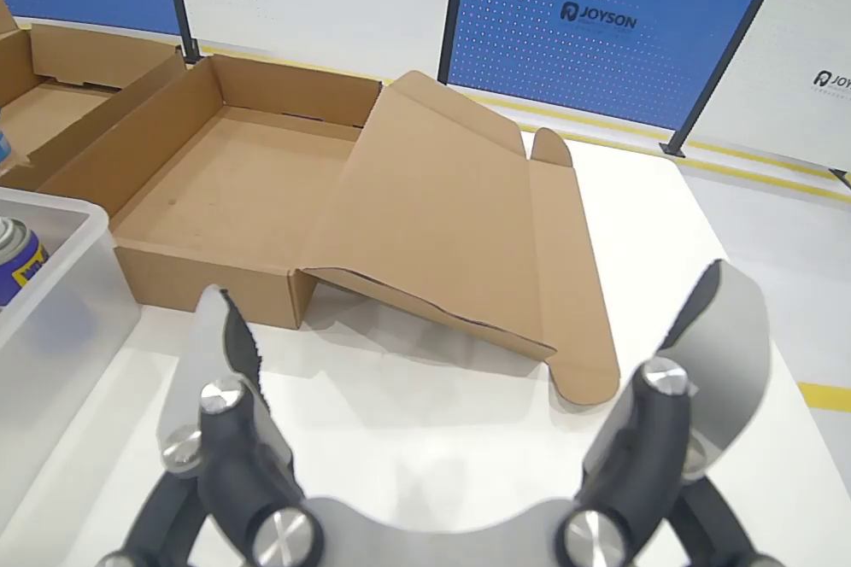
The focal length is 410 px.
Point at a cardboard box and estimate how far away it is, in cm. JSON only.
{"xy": [261, 179], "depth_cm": 43.3}
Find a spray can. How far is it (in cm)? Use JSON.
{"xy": [14, 254], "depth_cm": 23.3}
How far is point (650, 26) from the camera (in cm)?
205.8
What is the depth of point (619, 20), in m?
2.064
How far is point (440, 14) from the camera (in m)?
2.139
